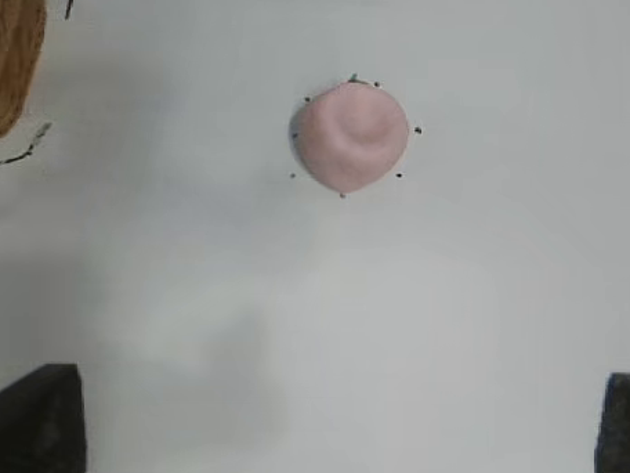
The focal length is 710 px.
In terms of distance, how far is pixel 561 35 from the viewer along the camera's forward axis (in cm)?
47.6

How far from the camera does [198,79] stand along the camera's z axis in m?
0.476

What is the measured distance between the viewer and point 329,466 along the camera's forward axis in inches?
14.60

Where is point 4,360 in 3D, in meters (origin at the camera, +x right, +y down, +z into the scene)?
(-0.172, 0.069, 0.404)

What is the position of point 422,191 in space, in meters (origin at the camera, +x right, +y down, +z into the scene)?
(0.066, -0.028, 0.432)

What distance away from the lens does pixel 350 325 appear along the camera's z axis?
1.313 ft

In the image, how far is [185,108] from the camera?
46.7 centimetres

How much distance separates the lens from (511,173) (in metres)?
0.434

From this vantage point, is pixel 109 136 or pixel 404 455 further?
pixel 109 136

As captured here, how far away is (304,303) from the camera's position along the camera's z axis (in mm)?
407

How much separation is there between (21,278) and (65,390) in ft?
1.105

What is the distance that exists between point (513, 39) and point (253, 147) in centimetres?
19.1

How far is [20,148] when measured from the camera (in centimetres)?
46.0

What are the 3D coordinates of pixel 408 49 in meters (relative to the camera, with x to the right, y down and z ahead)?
(0.063, -0.127, 0.477)

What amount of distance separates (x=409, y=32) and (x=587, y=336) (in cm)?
23.3

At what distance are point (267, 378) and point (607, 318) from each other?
19.3 centimetres

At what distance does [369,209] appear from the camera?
42.9 cm

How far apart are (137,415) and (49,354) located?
6.3 cm

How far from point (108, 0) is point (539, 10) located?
0.986 feet
